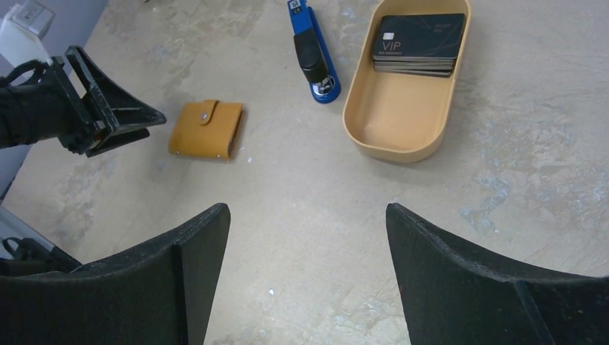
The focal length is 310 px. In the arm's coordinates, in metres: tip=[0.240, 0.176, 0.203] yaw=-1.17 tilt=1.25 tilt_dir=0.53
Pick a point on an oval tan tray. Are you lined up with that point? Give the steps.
Oval tan tray: pixel (398, 103)
Where the gripper would land if lowered vertically: (376, 248)
Error right in the image: about 0.038 m
Error up in the image: about 0.157 m
Image right, in the arm's axes = (cos(yaw), sin(yaw)) = (cos(-1.17), sin(-1.17)) = (0.390, -0.921)
Image up, in the arm's axes = (-sin(yaw), cos(yaw)) = (0.921, 0.390)
Move = error right * image right + error up * image up = 0.038 * (0.390, -0.921) + 0.157 * (0.921, 0.390) = (0.159, 0.026) m
Target = tip + move = (0.240, 0.176) + (0.159, 0.026) = (0.399, 0.202) m
Distance to move = sqrt(0.159^2 + 0.026^2) = 0.161 m
Lined up (within 0.02 m)? 0.161 >= 0.02, so no
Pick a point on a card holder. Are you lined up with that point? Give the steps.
Card holder: pixel (204, 138)
Where the gripper would land if lowered vertically: (376, 248)
Error right in the image: about -0.215 m
Error up in the image: about 0.151 m
Image right, in the arm's axes = (cos(yaw), sin(yaw)) = (cos(-1.17), sin(-1.17)) = (0.390, -0.921)
Image up, in the arm's axes = (-sin(yaw), cos(yaw)) = (0.921, 0.390)
Move = error right * image right + error up * image up = -0.215 * (0.390, -0.921) + 0.151 * (0.921, 0.390) = (0.055, 0.257) m
Target = tip + move = (0.240, 0.176) + (0.055, 0.257) = (0.295, 0.433) m
Distance to move = sqrt(0.055^2 + 0.257^2) = 0.263 m
Lined up (within 0.02 m)? 0.263 >= 0.02, so no
